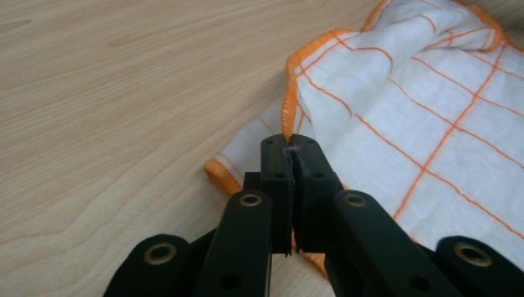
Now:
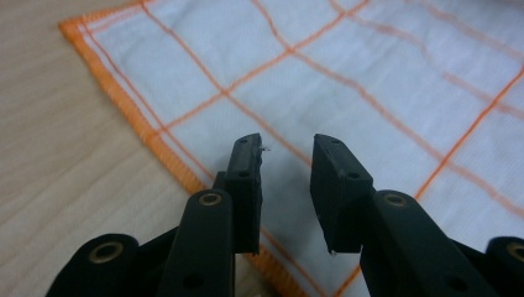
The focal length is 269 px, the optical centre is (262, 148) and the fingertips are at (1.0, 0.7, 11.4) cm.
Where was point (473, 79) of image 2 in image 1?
[440, 108]
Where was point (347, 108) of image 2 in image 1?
[351, 131]
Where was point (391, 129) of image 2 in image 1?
[384, 146]
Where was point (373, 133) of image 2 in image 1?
[373, 149]
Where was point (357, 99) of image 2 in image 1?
[358, 124]
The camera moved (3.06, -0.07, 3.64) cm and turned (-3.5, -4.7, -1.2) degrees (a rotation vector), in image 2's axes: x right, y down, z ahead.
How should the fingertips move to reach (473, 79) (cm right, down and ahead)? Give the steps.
In image 1: (440, 108)
Lens distortion: small
With the camera's turn undone = (440, 108) rotated by (3.5, 4.7, 1.2) degrees = (477, 92)
Parallax in y = 92 - 79 = 13 px
Pixels from centre = 92 - 148 = -56 px
Depth = (focal length × move down - pixels from centre × move ahead) / parallax = (269 × (-0.07) - (-56) × 3.64) / 13 = (-18.83 - (-203.84)) / 13 = 185.01 / 13 = 14.2 cm
Right of the camera ≈ 11.3 cm
Down from the camera ≈ -3.7 cm
Offset = (right, down, depth) - fingertips = (11.3, -3.7, 14.2) - (1.0, 0.7, 11.4) = (10.3, -4.4, 2.8) cm
Is that point where the fingertips would close? no
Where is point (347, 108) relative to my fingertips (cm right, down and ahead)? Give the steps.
In image 1: (351, 131)
Lens distortion: small
With the camera's turn undone = (351, 131) rotated by (3.5, 4.7, 1.2) degrees = (377, 116)
Parallax in x = 377 - 347 = 30 px
Pixels from centre = 377 - 262 = 115 px
Depth = (focal length × move right - pixels from centre × move ahead) / parallax = (269 × 3.06 - 115 × 3.64) / 30 = (823.14 - 418.6) / 30 = 404.54 / 30 = 13.5 cm
Right of the camera = (x - centre x) × depth / focal length = (347 - 262) × 13.5 / 269 = 4.3 cm
Down from the camera = (y - centre y) × depth / focal length = (108 - 148) × 13.5 / 269 = -2.0 cm
Offset = (right, down, depth) - fingertips = (4.3, -2.0, 13.5) - (1.0, 0.7, 11.4) = (3.3, -2.7, 2.1) cm
Is that point where the fingertips would close? no
